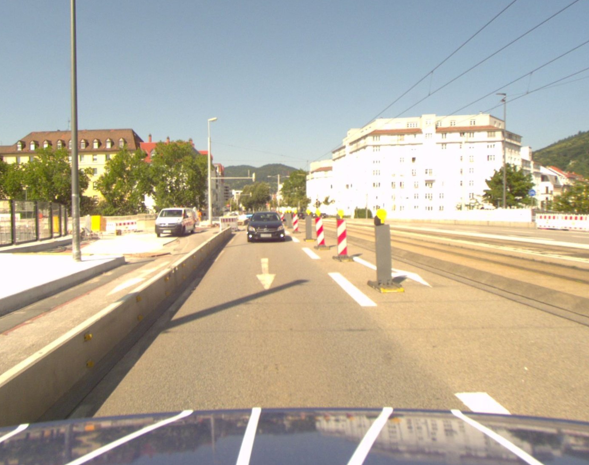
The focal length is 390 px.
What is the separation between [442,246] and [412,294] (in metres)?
7.42

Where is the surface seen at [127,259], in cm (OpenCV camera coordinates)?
(-636, 99, 1399)

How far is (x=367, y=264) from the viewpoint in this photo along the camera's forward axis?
11475 mm

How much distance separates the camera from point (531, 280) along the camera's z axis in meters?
8.09

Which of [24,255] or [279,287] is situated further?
[24,255]

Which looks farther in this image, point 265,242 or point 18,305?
point 265,242

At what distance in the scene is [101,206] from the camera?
7599 cm

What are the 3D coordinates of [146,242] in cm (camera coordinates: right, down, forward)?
(-860, 57, 2135)

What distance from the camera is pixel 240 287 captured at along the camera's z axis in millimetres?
8275

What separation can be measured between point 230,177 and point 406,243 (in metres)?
31.0

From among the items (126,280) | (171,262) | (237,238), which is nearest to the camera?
(126,280)

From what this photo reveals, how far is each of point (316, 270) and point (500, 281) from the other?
4175 mm

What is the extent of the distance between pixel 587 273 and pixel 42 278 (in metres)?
12.0

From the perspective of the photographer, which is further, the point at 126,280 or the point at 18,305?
the point at 126,280

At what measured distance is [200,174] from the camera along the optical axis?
245 feet

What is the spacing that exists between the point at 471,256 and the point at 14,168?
288ft

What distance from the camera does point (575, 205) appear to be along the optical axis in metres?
74.2

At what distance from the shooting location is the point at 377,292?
741cm

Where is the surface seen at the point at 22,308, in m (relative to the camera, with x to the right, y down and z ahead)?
(-4.98, 1.39, 6.64)

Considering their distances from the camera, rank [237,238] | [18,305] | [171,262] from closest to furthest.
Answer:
[18,305], [171,262], [237,238]

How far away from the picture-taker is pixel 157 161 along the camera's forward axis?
241 feet

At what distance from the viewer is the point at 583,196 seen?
72241 millimetres

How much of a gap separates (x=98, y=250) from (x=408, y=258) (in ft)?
43.2
